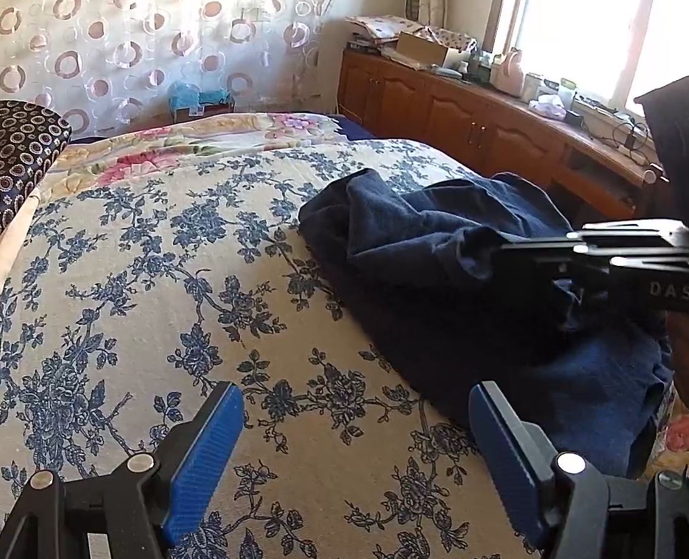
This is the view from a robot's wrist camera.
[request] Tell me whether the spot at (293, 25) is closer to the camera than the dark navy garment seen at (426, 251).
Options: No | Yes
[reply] No
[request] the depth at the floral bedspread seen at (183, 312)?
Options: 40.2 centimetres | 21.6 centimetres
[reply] 21.6 centimetres
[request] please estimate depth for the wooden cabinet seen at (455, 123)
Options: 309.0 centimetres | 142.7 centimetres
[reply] 142.7 centimetres
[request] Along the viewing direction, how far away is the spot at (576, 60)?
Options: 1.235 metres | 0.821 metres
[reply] 1.235 metres
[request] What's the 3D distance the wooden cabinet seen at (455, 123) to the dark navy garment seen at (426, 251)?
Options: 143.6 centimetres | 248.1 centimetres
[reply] 143.6 centimetres
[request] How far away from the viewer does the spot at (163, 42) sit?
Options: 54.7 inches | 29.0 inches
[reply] 54.7 inches
